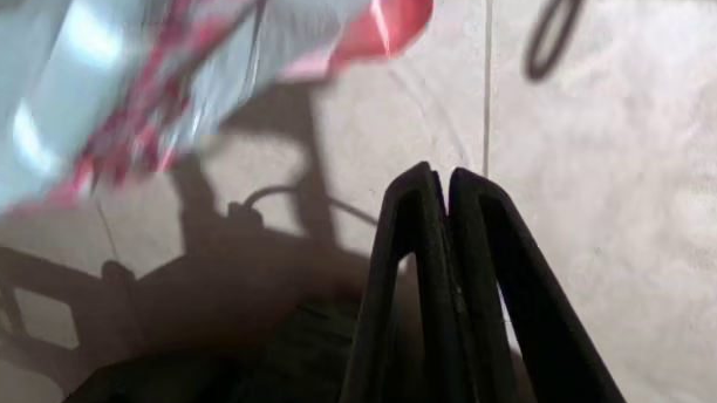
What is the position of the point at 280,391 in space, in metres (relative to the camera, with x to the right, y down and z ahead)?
(-0.046, 0.110, 0.435)

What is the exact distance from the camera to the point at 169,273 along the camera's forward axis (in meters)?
0.604

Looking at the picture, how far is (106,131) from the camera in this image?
12.5 cm

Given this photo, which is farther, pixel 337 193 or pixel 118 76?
pixel 337 193

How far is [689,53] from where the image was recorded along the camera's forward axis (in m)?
0.341

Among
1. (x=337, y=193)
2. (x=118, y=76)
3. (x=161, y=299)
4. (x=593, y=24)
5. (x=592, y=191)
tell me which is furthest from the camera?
(x=161, y=299)

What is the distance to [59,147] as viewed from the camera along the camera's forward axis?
124 millimetres

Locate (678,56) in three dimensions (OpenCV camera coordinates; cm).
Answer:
(14.8, -6.7, 34.4)

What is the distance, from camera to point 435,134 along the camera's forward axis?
16.68 inches

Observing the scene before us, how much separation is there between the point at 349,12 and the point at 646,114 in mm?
251

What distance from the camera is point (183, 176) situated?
0.532 meters

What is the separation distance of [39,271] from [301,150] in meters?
0.339

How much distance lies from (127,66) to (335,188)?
0.366 metres

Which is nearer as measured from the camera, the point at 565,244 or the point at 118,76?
the point at 118,76

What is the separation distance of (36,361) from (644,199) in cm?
64.5

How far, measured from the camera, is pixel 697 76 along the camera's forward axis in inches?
13.61

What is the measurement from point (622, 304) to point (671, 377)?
63 mm

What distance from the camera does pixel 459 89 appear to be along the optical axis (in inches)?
15.81

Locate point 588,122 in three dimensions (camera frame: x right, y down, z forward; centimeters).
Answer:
(11.7, -4.0, 38.1)

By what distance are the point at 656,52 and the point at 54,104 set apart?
29.9cm

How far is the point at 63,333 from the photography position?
0.730 metres

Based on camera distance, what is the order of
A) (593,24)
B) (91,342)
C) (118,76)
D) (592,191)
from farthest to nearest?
(91,342), (592,191), (593,24), (118,76)

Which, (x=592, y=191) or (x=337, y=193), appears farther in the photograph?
(x=337, y=193)
